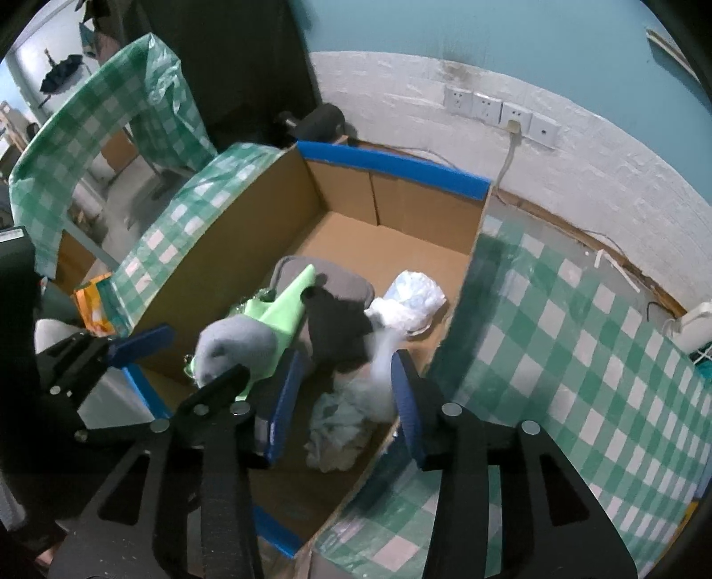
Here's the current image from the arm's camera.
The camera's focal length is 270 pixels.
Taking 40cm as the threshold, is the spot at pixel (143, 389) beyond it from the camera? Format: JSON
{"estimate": false}
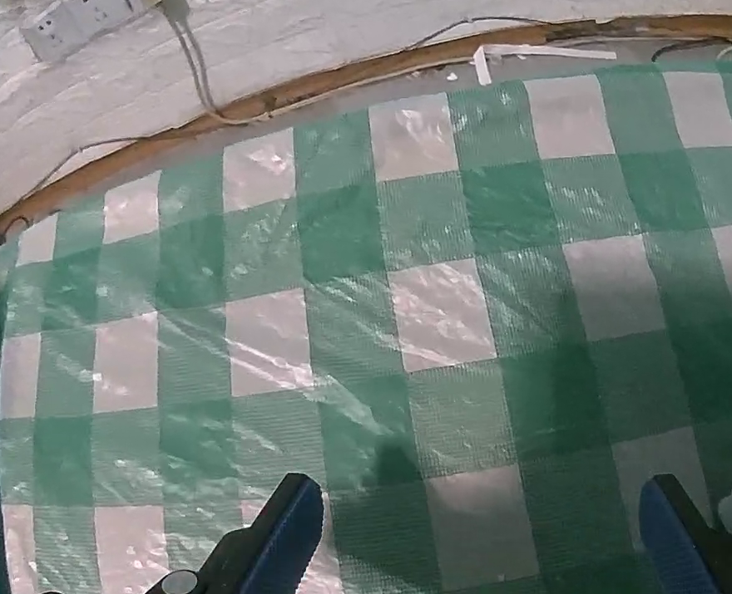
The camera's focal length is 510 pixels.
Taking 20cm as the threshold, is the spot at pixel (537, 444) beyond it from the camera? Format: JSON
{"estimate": false}
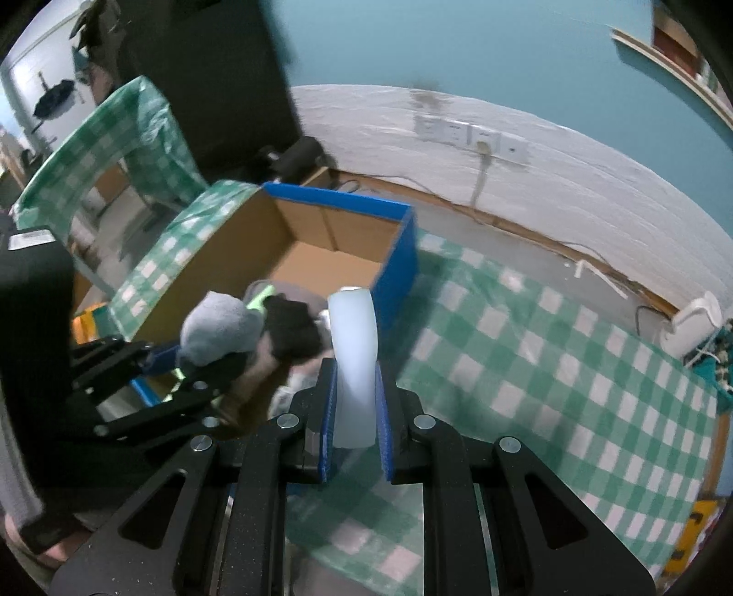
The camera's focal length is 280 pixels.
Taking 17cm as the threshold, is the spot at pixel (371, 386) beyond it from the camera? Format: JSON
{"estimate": false}
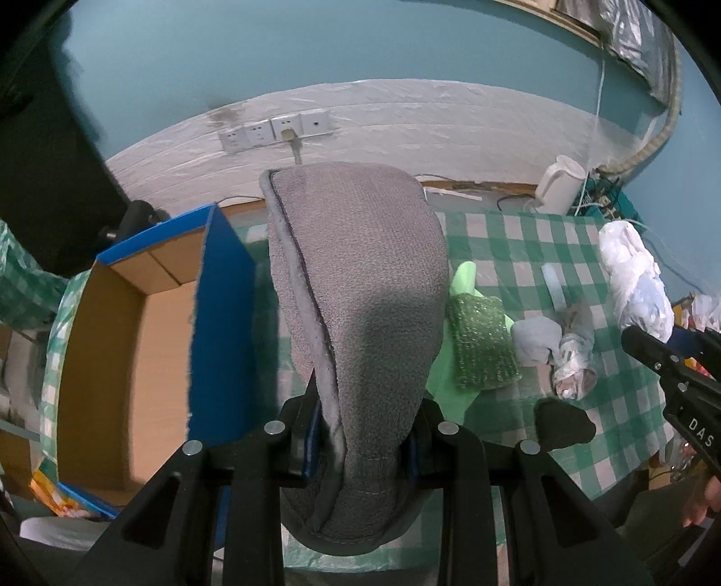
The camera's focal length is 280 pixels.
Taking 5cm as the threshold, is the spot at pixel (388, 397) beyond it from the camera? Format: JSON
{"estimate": true}
